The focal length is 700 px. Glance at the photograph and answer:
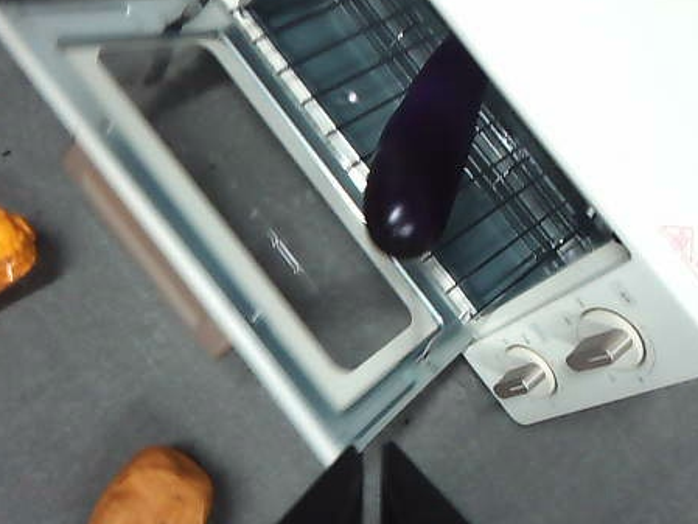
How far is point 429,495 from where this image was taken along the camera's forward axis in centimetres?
9.8

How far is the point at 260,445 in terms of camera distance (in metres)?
0.425

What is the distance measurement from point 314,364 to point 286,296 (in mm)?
124

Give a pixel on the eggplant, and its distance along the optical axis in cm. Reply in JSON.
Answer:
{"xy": [422, 153], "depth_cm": 38.5}

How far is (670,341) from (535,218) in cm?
22.0

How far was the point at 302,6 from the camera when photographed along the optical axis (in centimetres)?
51.6

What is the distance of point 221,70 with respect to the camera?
1.679 feet

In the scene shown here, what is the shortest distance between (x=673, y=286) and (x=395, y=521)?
254 millimetres

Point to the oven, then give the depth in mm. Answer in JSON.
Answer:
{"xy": [605, 67], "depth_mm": 339}

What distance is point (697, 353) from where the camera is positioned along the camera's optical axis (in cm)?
31.1

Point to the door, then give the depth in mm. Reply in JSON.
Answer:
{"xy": [47, 36], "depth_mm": 355}

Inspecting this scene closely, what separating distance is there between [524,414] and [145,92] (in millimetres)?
330

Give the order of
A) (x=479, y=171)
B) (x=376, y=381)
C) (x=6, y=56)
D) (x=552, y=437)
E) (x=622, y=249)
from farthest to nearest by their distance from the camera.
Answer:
(x=479, y=171), (x=552, y=437), (x=6, y=56), (x=376, y=381), (x=622, y=249)

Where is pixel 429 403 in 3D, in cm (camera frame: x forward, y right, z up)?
(47.1, 5.5, -9.7)

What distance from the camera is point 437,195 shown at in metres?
0.377

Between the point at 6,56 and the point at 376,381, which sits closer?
the point at 376,381

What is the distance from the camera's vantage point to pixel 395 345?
1.400 feet

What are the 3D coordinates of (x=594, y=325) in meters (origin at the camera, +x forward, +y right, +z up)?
(0.351, 0.124, -0.032)

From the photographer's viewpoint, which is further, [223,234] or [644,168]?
[223,234]

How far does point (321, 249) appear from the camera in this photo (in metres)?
0.487
